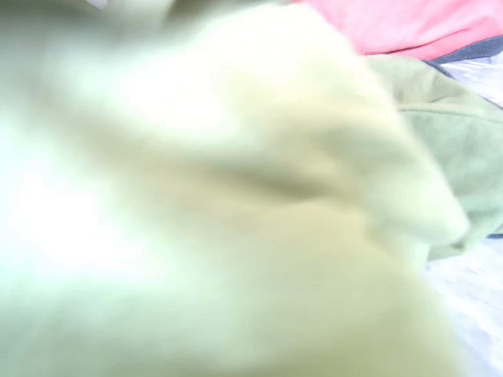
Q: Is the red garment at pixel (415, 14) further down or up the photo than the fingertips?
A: up
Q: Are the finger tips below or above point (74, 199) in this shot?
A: below
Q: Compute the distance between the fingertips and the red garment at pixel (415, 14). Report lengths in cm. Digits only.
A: 19.8
